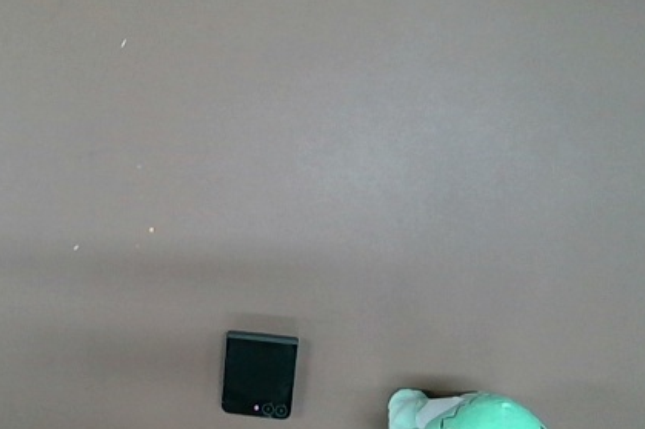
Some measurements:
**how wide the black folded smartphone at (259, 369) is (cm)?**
7.0 centimeters

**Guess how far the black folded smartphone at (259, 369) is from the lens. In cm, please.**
59.2 centimeters

